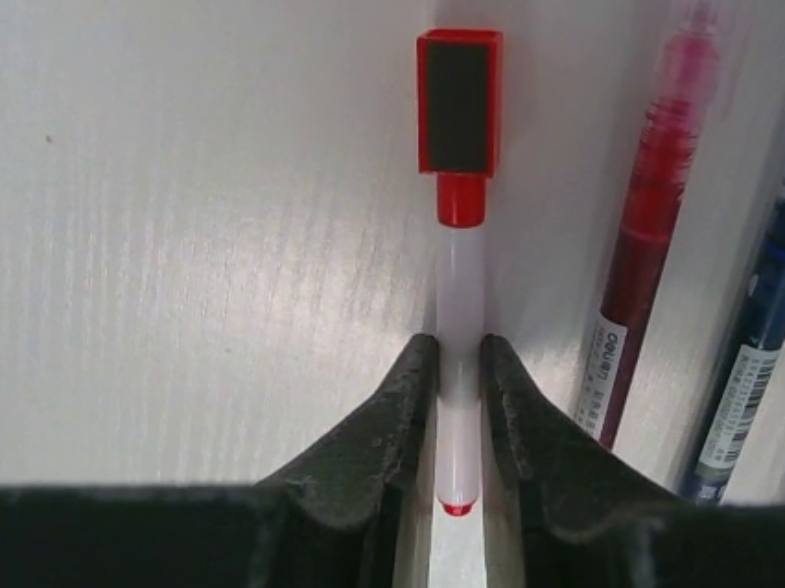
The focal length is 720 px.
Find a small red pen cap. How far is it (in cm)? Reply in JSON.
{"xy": [459, 59], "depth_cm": 11.4}
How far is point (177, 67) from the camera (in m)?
0.131
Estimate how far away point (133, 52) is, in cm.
13.0
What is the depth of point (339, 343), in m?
0.153
